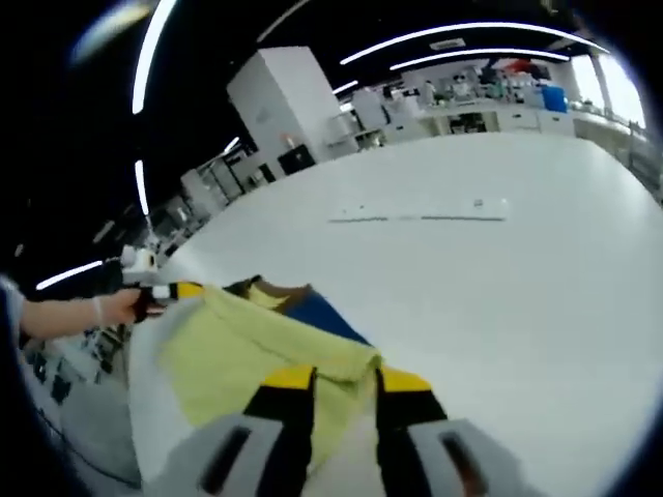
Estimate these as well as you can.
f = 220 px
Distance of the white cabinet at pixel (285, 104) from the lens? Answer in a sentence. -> The white cabinet at pixel (285, 104) is at a depth of 205.4 cm.
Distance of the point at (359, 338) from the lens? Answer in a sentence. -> The point at (359, 338) is at a depth of 17.7 cm.
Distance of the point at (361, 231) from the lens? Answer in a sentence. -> The point at (361, 231) is at a depth of 32.7 cm.
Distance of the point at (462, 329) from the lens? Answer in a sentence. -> The point at (462, 329) is at a depth of 14.6 cm.
